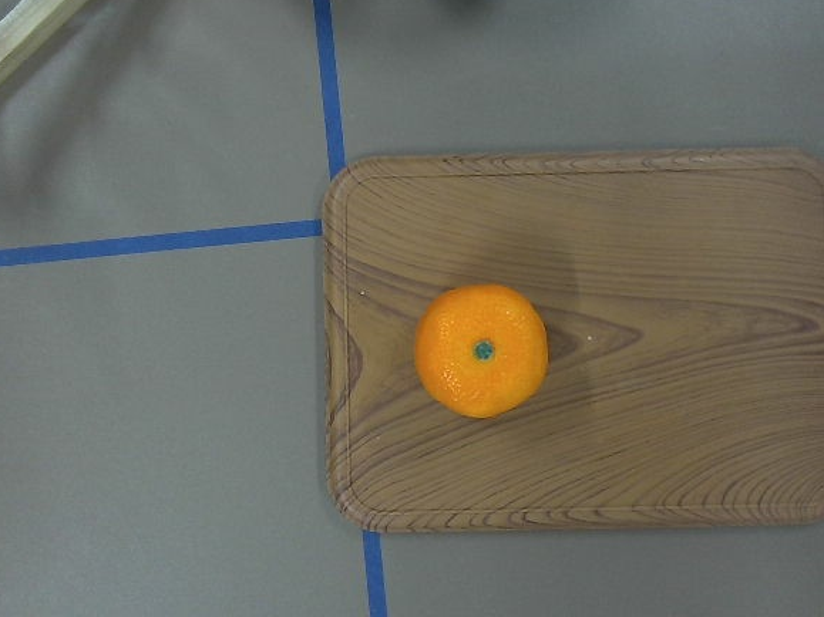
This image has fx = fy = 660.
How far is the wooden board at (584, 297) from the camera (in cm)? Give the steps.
True span ~ 21.5 cm
Opposite edges: (582, 155), (589, 526)
Span in pixels = sqrt((589 - 582)**2 + (526 - 155)**2) = 371 px
Distance = focal length * true span / span in pixels = 660 * 21.5 / 371 = 38.2 cm
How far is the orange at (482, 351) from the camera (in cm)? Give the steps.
True span ~ 6.7 cm
Opposite edges: (414, 351), (547, 351)
Span in pixels = 547 - 414 = 133 px
Distance = focal length * true span / span in pixels = 660 * 6.7 / 133 = 33.2 cm
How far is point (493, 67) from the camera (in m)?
0.402
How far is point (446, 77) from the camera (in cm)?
40.2
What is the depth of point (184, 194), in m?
0.401
